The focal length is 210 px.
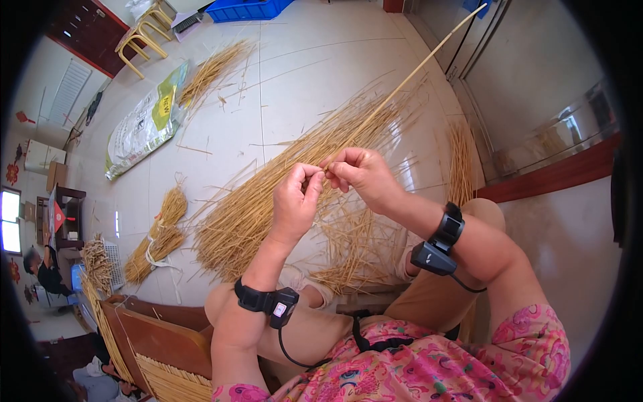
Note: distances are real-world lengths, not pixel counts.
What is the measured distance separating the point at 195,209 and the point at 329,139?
0.659 metres

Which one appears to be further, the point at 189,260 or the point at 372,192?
the point at 189,260

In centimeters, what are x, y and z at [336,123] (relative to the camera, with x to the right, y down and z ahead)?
(8.5, -28.0, 76.4)

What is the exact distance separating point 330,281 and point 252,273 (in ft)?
1.566

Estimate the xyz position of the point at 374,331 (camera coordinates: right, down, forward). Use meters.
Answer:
(0.122, 0.273, 0.336)

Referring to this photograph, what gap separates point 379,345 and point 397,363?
9.9cm

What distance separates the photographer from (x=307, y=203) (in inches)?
11.50

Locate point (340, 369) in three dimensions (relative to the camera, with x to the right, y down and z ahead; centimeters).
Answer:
(4.0, 25.9, 22.3)

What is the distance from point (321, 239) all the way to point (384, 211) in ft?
1.545

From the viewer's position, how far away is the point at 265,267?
0.929ft

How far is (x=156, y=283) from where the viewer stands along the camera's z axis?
32.12 inches

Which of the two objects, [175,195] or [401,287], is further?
[175,195]

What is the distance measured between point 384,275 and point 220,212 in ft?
2.226

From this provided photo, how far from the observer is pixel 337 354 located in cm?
33.0

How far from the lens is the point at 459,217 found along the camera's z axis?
0.762 ft

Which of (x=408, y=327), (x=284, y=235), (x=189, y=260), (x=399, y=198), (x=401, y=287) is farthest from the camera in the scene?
(x=189, y=260)

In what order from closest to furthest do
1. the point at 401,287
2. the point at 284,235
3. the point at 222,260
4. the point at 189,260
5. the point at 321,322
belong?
the point at 284,235 < the point at 321,322 < the point at 401,287 < the point at 222,260 < the point at 189,260

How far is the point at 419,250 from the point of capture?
0.820 ft

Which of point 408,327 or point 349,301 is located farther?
point 349,301

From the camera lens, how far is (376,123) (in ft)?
2.354

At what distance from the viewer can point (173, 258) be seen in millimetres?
820

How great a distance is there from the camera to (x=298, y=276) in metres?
0.674

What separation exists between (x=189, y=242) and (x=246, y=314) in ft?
2.361
